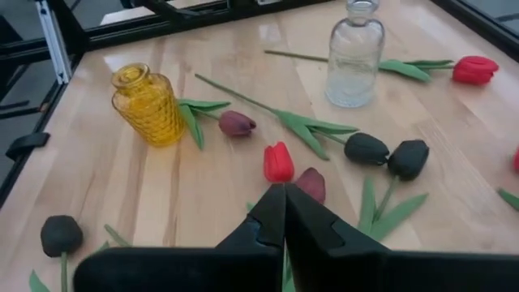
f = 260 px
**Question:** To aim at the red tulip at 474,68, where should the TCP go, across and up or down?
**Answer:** Right 26.7cm, up 3.3cm.

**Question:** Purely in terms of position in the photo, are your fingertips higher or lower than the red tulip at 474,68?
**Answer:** Lower.

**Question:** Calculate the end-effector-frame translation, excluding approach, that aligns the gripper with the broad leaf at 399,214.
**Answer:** Right 12.3cm, down 9.3cm.

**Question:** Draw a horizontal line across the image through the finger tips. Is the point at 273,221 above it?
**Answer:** No.

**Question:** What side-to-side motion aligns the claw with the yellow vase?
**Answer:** Left 14.6cm.

